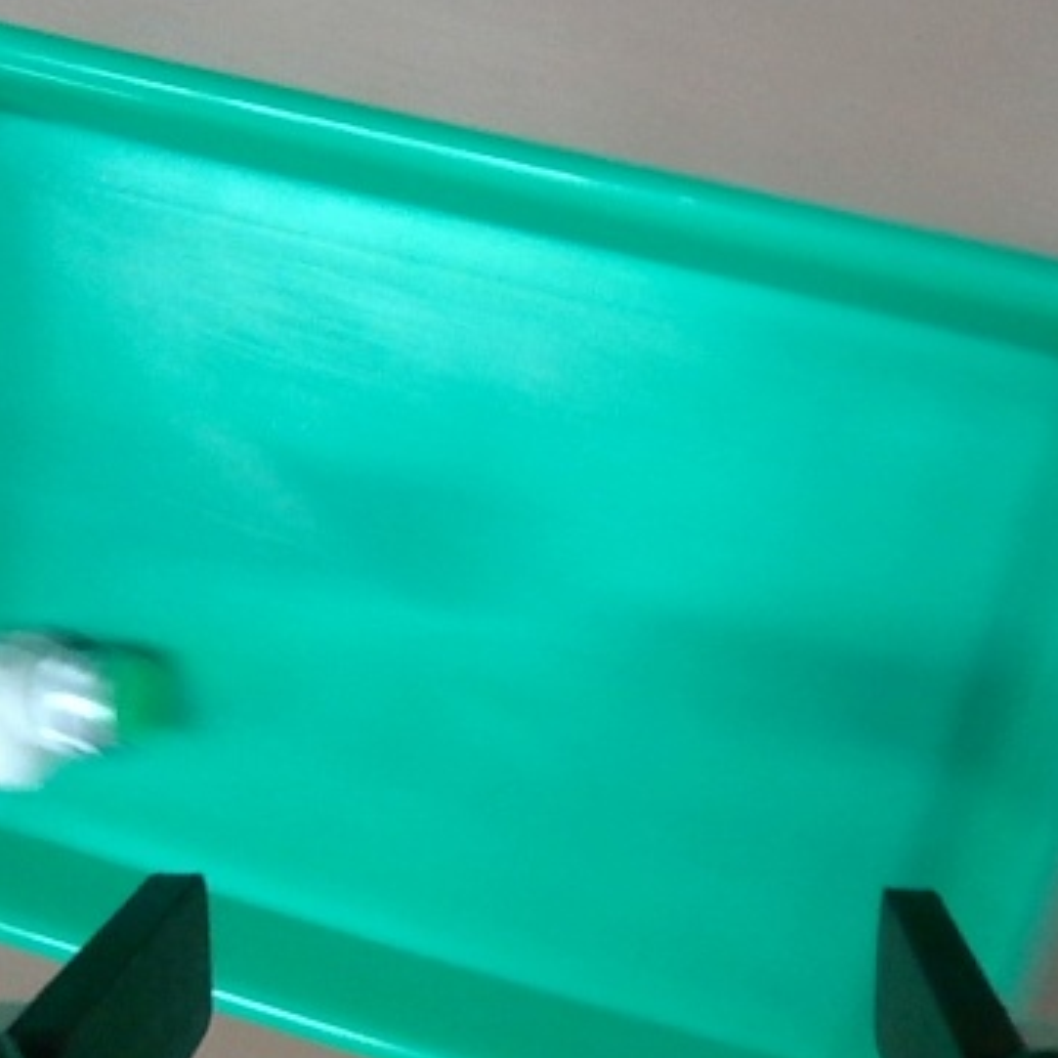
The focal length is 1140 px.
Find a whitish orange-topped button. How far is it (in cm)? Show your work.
Position in the image: (16, 713)
Opposite edges: (24, 633), (40, 787)
Apparent size = √((40 − 24)² + (787 − 633)²) = 155 px
Actual size ≈ 4.3 cm
Depth = focal length × actual size ÷ apparent size = 1140 × 4.3 ÷ 155 = 31.6 cm
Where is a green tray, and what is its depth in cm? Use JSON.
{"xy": [552, 335], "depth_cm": 28.5}
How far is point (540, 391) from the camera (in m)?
0.289
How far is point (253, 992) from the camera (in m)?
0.326
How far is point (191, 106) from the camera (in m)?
0.261
